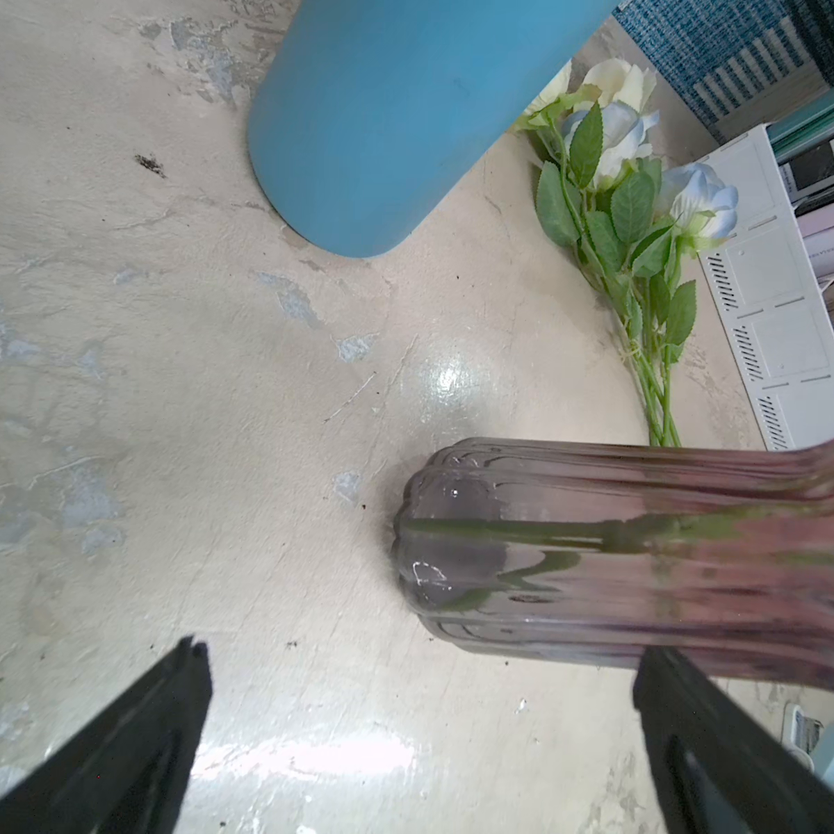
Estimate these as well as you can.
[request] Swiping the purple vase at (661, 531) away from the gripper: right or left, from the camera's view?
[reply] Right
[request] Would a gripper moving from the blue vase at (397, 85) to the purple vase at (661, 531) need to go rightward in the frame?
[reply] Yes
